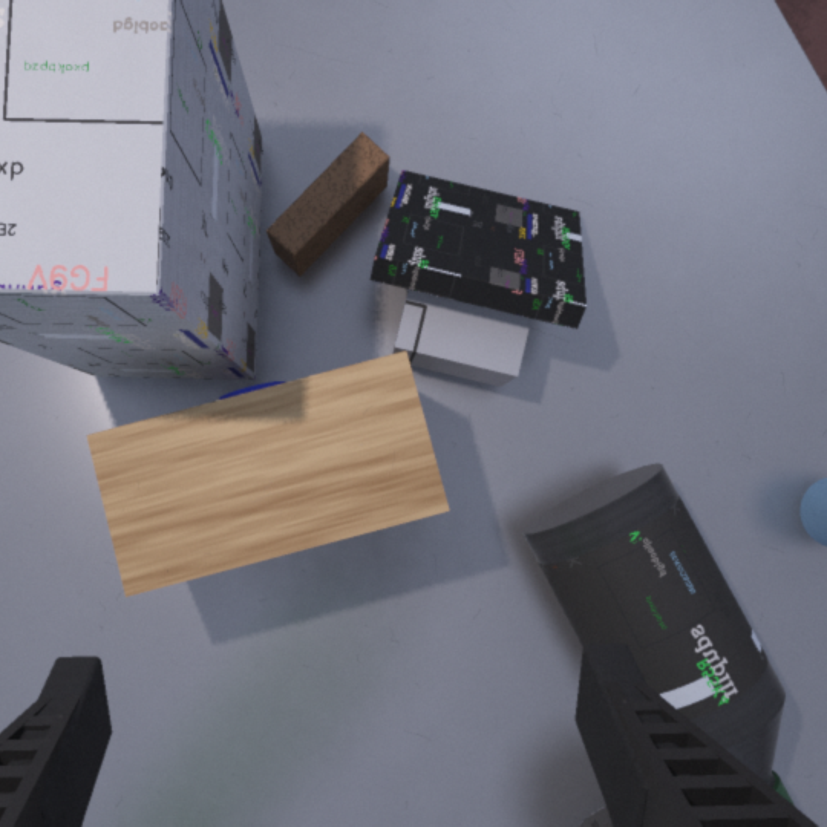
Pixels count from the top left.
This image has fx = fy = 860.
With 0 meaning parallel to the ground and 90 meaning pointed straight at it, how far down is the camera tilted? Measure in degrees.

85°

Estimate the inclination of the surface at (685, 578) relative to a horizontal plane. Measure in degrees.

20°

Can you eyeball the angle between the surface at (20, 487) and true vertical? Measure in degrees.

90°

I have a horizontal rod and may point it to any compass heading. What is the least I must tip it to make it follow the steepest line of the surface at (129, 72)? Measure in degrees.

0°

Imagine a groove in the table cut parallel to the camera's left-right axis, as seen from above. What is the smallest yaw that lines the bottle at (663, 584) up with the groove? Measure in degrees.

62°

